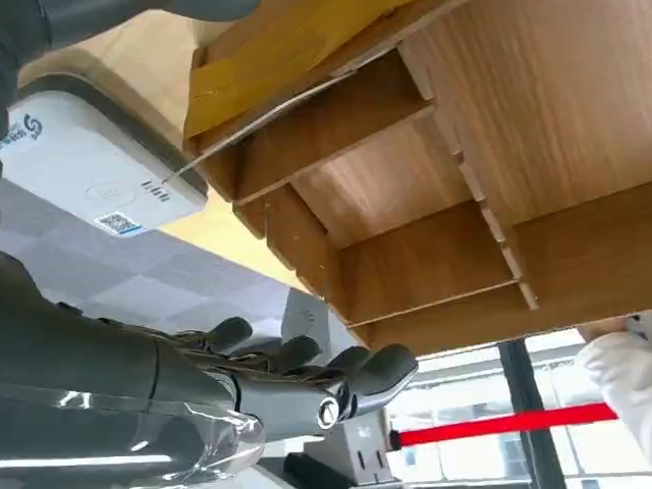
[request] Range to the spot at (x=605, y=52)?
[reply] 7.4 inches.
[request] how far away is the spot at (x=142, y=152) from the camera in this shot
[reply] 10.2 inches.
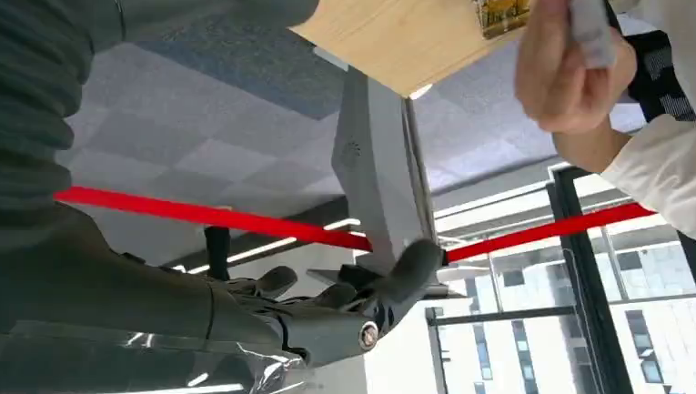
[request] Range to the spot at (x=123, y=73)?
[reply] 63.1 inches.
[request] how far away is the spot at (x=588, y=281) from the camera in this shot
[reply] 105.2 inches.
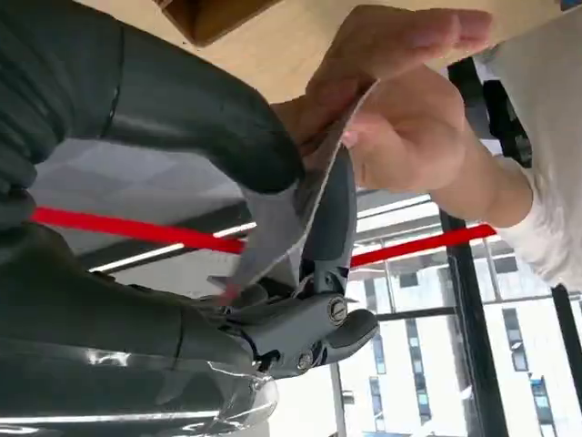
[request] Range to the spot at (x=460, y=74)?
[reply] 29.0 inches.
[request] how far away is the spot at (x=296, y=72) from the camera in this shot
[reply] 21.0 inches.
